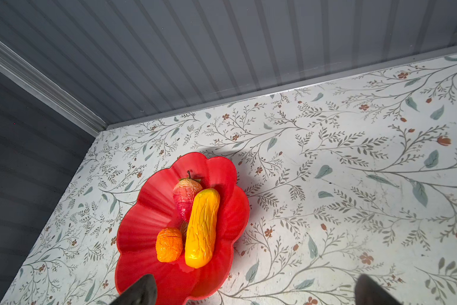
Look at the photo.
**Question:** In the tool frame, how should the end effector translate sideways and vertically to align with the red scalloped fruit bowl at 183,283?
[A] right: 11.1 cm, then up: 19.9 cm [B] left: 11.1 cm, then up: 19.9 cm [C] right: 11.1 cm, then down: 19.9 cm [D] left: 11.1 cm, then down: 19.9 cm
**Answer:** D

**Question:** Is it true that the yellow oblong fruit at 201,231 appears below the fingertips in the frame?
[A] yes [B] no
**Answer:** B

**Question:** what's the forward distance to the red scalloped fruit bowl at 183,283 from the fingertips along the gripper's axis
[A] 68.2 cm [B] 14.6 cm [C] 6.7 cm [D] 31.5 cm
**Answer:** B

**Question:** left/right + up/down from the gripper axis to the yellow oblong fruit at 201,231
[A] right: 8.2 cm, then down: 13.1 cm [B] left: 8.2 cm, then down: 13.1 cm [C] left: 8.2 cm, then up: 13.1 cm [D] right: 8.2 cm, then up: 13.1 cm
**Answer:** B

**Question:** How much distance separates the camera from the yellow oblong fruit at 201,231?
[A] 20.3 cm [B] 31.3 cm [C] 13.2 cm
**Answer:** B

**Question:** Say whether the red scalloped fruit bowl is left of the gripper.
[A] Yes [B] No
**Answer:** A

